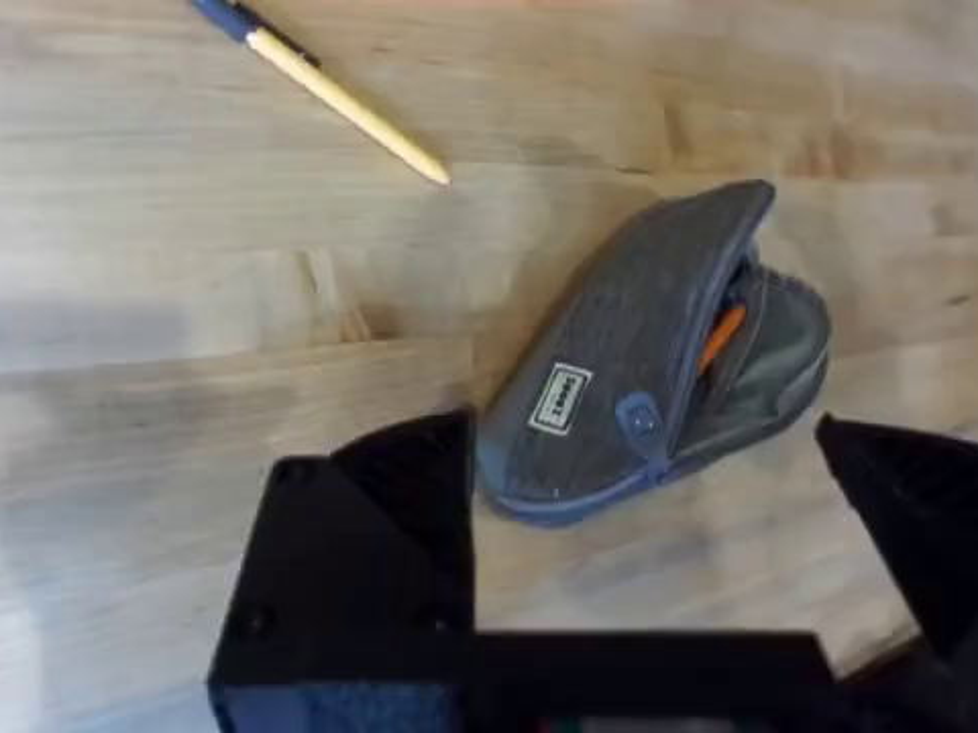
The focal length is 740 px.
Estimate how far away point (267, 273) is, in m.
0.344
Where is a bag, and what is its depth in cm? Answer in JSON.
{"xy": [604, 424], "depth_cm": 35.3}
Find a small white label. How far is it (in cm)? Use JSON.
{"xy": [569, 379], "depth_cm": 37.0}
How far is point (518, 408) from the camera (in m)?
0.379
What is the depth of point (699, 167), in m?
0.497
